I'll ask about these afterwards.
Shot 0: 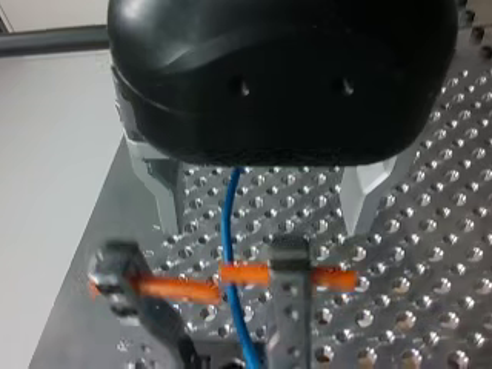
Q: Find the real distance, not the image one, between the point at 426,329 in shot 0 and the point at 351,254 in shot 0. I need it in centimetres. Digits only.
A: 5.5
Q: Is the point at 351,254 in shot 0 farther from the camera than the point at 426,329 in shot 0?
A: yes
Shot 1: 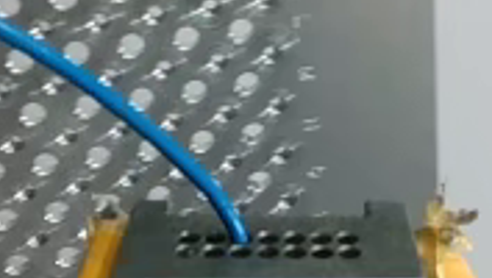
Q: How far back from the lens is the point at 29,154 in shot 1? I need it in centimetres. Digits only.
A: 34.8
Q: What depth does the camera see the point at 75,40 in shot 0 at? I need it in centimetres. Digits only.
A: 56.7
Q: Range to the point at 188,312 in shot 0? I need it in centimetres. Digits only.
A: 24.8
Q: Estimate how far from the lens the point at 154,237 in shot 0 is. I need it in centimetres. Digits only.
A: 28.8
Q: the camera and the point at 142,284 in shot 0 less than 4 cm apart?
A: no
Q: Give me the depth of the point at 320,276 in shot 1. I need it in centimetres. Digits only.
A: 10.9
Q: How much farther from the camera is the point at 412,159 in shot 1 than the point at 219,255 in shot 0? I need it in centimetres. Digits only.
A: 8.7
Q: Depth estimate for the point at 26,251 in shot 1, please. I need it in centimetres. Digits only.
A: 36.4
